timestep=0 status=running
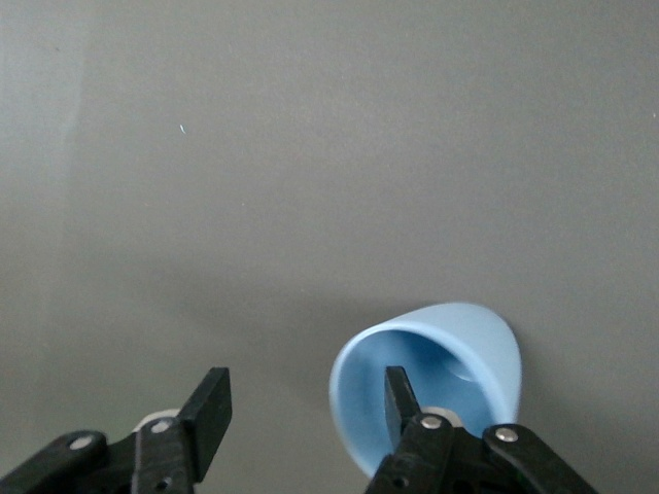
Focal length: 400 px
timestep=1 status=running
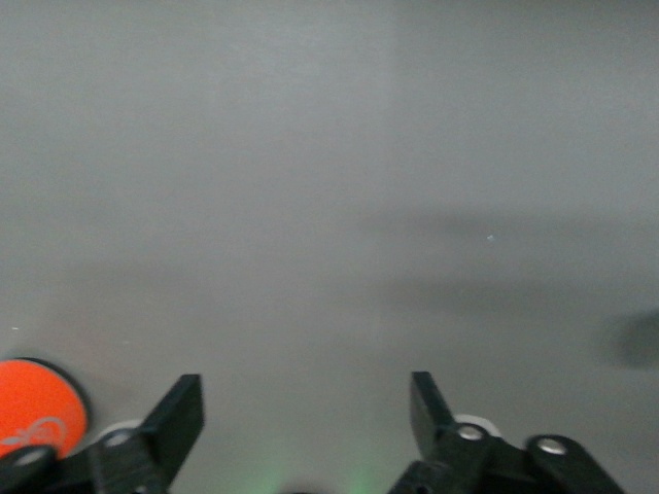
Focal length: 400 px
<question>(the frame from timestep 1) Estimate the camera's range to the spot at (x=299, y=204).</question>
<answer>Looks like 507 mm.</answer>
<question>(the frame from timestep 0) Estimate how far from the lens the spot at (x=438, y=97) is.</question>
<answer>It's roughly 264 mm from the lens.</answer>
